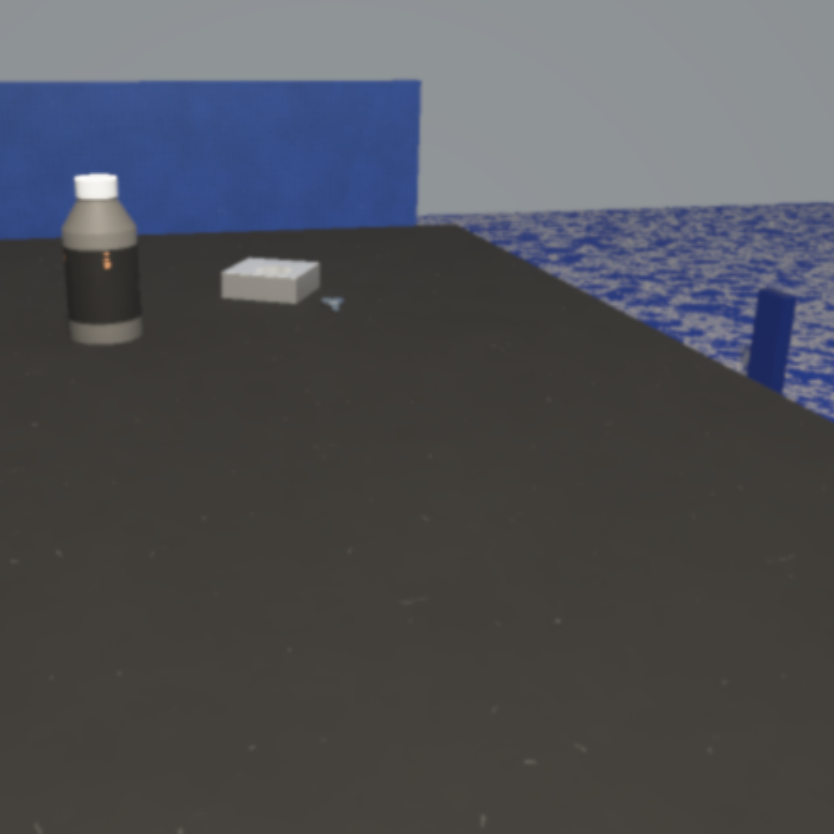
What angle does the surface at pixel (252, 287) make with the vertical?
~0°

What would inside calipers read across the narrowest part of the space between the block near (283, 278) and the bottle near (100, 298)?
~11 centimeters

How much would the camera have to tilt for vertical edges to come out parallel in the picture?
~21°

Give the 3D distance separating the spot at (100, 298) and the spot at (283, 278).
~18 centimeters

